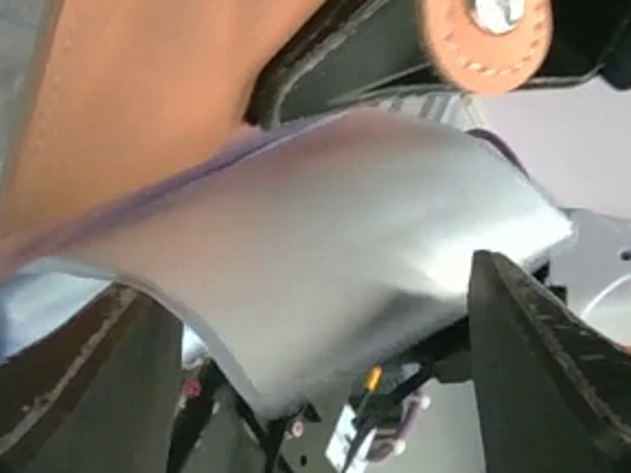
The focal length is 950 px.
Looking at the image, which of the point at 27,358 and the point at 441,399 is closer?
the point at 27,358

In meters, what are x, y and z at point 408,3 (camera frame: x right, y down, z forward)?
(0.015, -0.039, 0.154)

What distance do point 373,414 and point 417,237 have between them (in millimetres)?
459

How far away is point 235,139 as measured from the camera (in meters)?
0.159

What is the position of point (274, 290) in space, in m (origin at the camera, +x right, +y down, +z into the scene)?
(-0.006, 0.007, 0.138)

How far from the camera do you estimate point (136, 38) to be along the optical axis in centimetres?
12.9

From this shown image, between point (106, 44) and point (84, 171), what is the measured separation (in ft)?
0.080

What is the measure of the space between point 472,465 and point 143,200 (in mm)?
613

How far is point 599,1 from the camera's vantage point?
18.5cm

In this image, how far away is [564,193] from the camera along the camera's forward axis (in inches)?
33.29

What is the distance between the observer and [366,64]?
0.526ft

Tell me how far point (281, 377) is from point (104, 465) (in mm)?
41

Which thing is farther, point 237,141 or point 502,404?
point 237,141

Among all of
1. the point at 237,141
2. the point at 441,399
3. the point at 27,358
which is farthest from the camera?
the point at 441,399

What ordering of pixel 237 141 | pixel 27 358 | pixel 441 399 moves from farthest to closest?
1. pixel 441 399
2. pixel 237 141
3. pixel 27 358

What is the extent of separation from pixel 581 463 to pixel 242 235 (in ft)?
0.227

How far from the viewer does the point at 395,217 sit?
0.489 ft

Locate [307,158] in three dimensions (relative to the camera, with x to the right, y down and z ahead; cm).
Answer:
(-0.1, -1.3, 15.3)

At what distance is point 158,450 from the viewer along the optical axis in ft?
0.424

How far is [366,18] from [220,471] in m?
0.367

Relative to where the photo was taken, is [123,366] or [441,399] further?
[441,399]

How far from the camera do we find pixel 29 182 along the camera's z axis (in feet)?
0.462

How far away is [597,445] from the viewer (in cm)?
8.0
